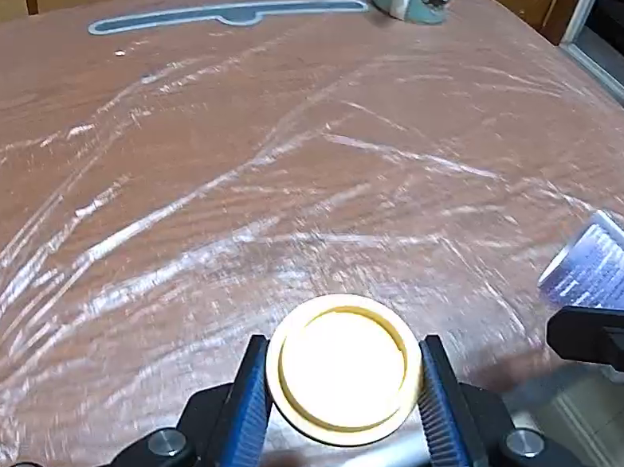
In the photo, the round lid appears, relative to the grey-blue strip, more to the right.
Vertical direction of the grey-blue strip from the round lid in the frame: up
With the round lid as reference, camera depth of the grey-blue strip: farther.
